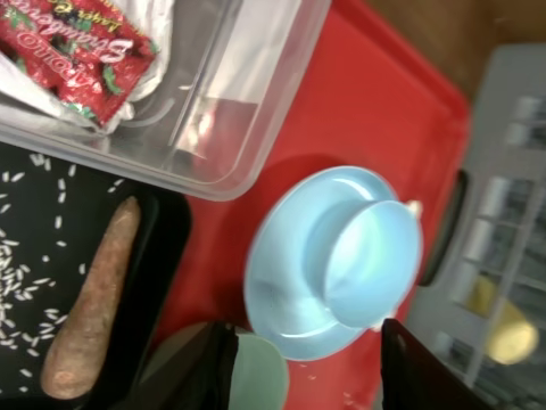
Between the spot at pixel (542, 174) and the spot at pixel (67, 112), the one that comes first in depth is the spot at pixel (67, 112).
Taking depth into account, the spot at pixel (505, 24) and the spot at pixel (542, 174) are 0.199m apart.
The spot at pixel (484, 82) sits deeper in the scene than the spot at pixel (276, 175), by 0.116m.
